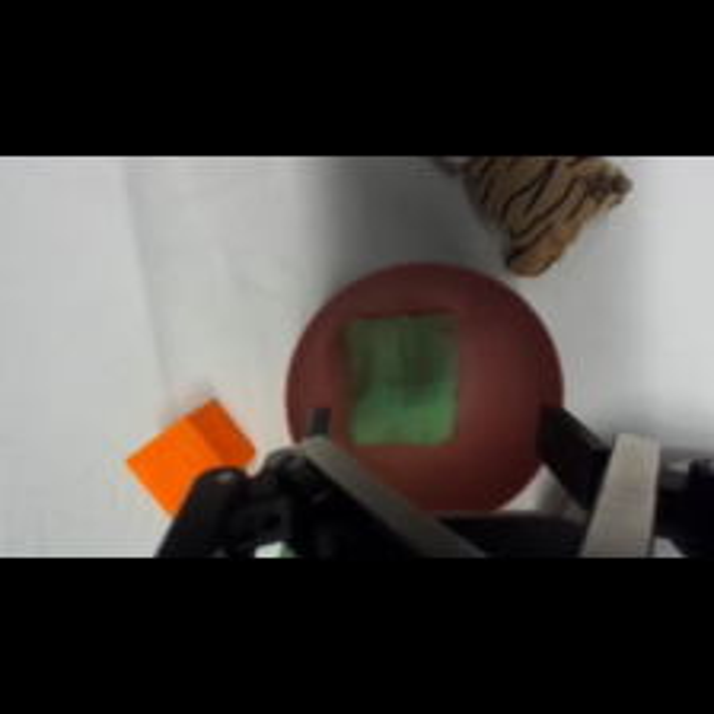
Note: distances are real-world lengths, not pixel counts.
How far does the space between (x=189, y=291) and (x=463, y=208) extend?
0.215 meters

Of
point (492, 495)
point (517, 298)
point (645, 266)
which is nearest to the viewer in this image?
point (517, 298)

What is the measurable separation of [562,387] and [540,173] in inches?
4.90

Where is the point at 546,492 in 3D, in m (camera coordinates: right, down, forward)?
(0.150, 0.104, 0.307)

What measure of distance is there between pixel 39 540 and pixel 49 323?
0.189 metres

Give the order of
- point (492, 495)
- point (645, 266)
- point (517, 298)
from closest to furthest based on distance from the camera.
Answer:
point (517, 298) → point (492, 495) → point (645, 266)

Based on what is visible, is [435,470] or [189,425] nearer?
[189,425]

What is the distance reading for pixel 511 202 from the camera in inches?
8.99

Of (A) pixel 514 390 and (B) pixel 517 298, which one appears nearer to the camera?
(B) pixel 517 298

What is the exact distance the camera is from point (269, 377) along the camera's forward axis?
304mm

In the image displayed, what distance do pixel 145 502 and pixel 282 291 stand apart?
212 millimetres

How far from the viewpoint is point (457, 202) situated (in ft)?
0.917

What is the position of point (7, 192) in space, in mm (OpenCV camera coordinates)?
(-265, -128, 291)

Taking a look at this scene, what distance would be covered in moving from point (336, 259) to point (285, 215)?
50 millimetres

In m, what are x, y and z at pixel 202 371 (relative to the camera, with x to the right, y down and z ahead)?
(-0.123, 0.008, 0.305)

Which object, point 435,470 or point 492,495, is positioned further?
point 435,470

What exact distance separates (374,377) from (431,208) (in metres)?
0.131

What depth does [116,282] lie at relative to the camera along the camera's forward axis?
29.8cm

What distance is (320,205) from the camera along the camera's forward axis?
28.4 centimetres

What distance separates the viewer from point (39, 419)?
0.316 m

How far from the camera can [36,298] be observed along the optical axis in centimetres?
30.2

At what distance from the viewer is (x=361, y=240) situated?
0.938 ft

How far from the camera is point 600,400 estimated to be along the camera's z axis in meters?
0.297
